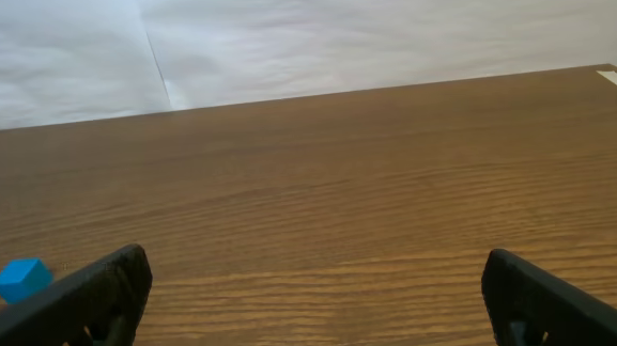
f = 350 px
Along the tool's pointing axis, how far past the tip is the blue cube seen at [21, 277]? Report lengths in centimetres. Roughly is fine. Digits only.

14

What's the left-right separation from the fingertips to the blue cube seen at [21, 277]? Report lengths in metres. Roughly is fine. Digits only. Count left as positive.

0.25

